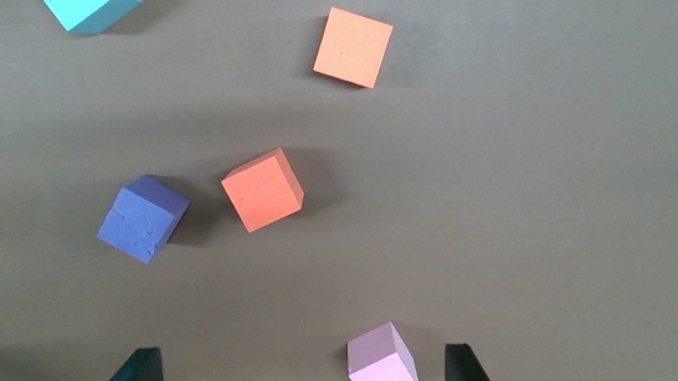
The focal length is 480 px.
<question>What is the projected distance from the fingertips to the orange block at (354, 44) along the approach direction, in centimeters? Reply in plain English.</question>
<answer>Looking down the gripper's axis, the fingertips are behind the orange block at (354, 44) by 29.3 cm.</answer>
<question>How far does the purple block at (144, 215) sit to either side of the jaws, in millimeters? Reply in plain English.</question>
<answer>The sideways correction needed to align the end effector with the purple block at (144, 215) is 178 mm to the left.</answer>
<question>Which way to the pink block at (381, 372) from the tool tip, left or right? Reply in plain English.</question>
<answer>Measured against the claw, the pink block at (381, 372) lies right.</answer>
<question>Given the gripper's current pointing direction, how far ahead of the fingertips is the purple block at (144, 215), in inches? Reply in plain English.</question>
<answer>Along the gripper's pointing direction, the purple block at (144, 215) lies ahead of the fingertips by 12.5 in.</answer>
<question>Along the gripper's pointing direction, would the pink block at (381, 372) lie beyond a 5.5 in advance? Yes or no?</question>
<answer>Yes</answer>
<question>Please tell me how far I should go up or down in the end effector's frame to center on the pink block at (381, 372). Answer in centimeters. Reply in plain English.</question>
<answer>The gripper's vertical error to the pink block at (381, 372), expressed in its own frame, is 19.2 cm down.</answer>
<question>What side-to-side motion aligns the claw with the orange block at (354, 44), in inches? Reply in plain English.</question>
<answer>The side-to-side move that centers the gripper on the orange block at (354, 44) is 1.2 in to the right.</answer>
